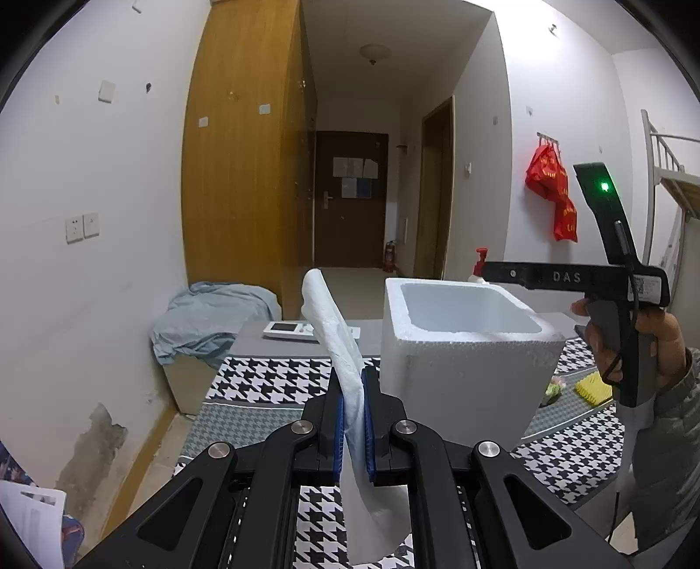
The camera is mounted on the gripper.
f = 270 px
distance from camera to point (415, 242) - 2.943 m
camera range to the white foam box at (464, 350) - 0.203 m
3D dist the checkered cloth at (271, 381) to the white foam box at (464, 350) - 0.302 m
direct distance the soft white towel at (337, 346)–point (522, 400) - 0.224 m
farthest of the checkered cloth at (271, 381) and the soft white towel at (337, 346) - The checkered cloth
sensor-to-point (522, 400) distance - 0.221 m
